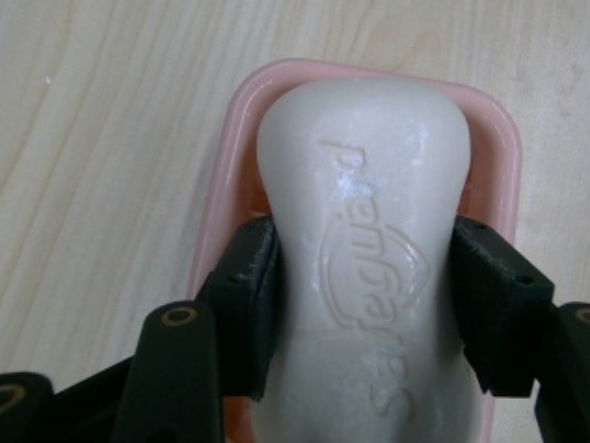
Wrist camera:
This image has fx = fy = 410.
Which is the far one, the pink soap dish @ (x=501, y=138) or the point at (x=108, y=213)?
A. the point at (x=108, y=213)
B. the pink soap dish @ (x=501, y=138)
A
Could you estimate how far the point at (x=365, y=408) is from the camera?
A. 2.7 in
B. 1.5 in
A
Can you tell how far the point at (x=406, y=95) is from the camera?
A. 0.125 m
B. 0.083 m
B
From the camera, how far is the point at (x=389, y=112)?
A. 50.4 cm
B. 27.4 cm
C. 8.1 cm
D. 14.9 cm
C
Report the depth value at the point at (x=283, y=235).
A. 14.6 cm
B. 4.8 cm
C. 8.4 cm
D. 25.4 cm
C
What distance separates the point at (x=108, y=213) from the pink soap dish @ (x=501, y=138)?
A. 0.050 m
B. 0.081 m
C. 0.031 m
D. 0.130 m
D
